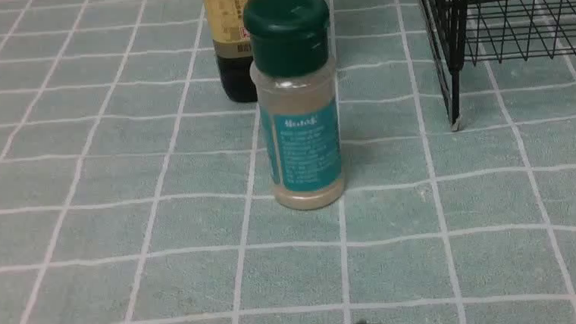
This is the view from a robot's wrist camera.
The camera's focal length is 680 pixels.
Prompt: Give the depth of the shaker at (298, 98) relative to the camera. (Unit: cm) Answer in JSON.
Response: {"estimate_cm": 30.2}

Prompt: Depth-wise, how much farther is the spot at (520, 12) than the spot at (362, 157)? (Unit: cm) Answer in JSON.
Response: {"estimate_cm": 10.5}

Prompt: Depth reading at the spot at (310, 82)? (Unit: cm) Answer in JSON.
Response: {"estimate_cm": 29.8}

Prompt: How far away does the spot at (358, 124) sit from the point where this was shot? (Unit: cm) Answer in JSON.
Response: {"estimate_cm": 39.6}

Prompt: Report the depth difference of the spot at (81, 43) with respect to the spot at (452, 185). (Unit: cm) Answer in JSON.
Response: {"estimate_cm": 16.7}

Prompt: Distance of the spot at (573, 79) from camera < 90 centimetres? Answer in JSON.
Response: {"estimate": true}

Prompt: Report the point-to-point distance between the shaker at (298, 98) and the spot at (81, 43). (Unit: cm) Answer in JSON.
Response: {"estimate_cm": 26.5}

